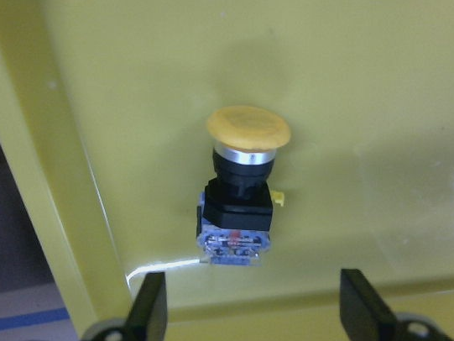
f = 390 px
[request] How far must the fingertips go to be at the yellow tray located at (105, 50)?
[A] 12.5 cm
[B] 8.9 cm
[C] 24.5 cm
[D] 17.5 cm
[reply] A
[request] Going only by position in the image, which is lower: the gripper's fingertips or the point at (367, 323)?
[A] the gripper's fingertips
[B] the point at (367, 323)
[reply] B
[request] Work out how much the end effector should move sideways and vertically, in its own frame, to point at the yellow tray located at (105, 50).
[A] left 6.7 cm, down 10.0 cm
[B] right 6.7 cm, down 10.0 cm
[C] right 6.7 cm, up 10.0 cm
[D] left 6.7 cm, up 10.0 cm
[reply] D
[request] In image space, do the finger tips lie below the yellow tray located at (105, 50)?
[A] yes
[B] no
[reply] A
